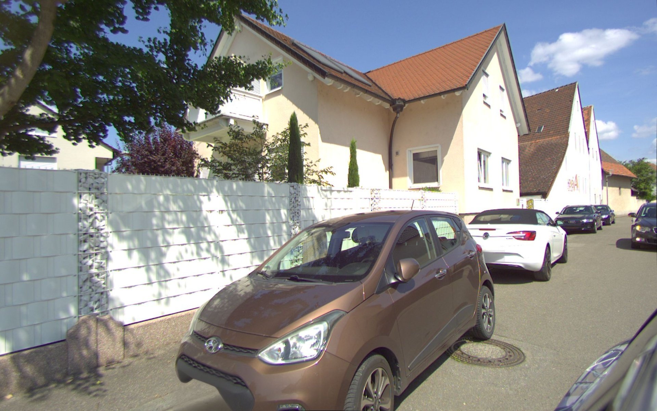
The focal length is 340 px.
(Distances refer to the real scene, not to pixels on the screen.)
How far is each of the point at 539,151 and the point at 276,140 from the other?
75.8 ft

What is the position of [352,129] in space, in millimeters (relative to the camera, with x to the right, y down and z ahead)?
(941, -2278, 11214)

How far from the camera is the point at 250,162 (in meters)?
8.31

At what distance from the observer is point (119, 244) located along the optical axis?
3.75m

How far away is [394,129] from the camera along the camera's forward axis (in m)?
12.8

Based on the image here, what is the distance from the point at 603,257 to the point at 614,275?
2.94m

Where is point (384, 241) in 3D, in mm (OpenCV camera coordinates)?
(825, 531, 4672)

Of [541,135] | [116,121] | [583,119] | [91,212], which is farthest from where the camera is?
[583,119]

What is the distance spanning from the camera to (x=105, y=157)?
85.4ft

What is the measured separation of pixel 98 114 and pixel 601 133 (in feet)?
145

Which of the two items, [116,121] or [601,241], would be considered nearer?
[116,121]

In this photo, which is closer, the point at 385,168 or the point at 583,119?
the point at 385,168

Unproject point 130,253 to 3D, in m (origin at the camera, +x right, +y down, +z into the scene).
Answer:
(-2.18, 0.56, 3.83)

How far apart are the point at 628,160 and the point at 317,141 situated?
60762mm

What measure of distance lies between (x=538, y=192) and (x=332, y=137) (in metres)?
15.7

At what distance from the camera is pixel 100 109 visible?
5.68 metres

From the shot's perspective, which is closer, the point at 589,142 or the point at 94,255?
the point at 94,255

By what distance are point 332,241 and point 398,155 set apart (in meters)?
9.20

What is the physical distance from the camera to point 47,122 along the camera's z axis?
5310 millimetres

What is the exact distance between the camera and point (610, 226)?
2042 centimetres

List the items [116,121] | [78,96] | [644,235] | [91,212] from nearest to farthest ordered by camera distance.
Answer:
[91,212]
[78,96]
[116,121]
[644,235]

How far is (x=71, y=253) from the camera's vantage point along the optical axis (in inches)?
135

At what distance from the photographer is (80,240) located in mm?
3491
